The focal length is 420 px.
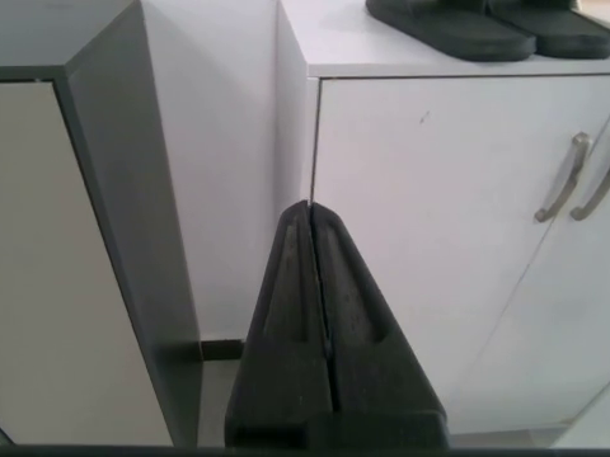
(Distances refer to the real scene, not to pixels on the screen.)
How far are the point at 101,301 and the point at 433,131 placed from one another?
0.424 metres

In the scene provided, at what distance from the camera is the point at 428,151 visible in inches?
16.70

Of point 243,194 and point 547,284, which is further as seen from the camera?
point 243,194

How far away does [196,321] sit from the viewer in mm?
952

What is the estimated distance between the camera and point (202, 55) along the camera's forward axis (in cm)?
62.5

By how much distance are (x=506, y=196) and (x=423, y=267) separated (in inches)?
4.90

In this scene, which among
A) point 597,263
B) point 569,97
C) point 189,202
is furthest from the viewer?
point 189,202

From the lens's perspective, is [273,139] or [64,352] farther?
[273,139]

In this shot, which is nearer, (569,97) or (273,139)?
(569,97)

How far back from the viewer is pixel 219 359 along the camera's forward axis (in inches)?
41.09

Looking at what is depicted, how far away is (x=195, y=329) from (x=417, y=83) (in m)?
0.746

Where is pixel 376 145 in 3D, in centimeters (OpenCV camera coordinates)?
(6.9, -8.1, 41.3)

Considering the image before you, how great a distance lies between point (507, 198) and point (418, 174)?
0.113m

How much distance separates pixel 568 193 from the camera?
46.7cm

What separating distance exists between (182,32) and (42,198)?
0.343 meters

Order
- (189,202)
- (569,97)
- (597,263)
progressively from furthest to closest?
(189,202)
(597,263)
(569,97)

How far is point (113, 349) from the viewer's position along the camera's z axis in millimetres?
545

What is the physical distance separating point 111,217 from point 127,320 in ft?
0.505

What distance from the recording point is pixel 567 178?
46.4 centimetres

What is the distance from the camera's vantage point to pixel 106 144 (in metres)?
0.429

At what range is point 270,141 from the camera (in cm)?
72.1

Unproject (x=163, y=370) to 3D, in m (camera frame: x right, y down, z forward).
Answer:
(-0.222, 0.221, 0.628)

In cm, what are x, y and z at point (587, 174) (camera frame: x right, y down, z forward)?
(30.0, -5.7, 46.2)
